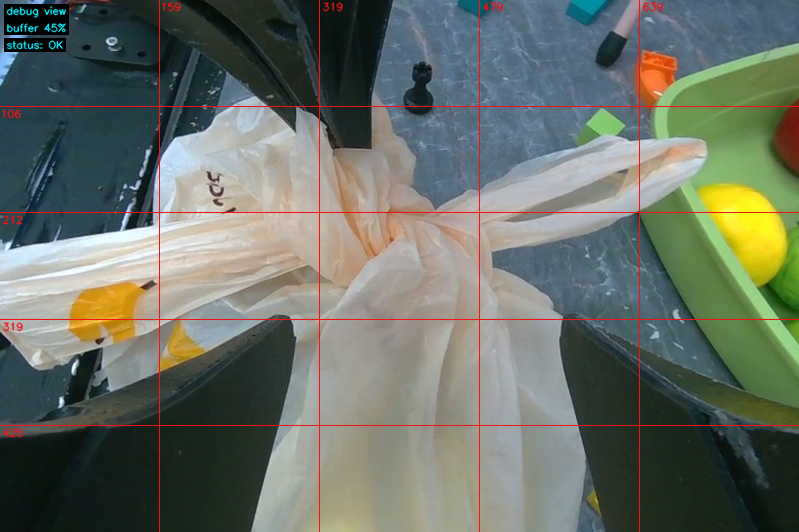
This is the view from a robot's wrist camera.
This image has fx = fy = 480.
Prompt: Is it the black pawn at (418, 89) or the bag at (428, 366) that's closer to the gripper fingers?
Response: It's the bag.

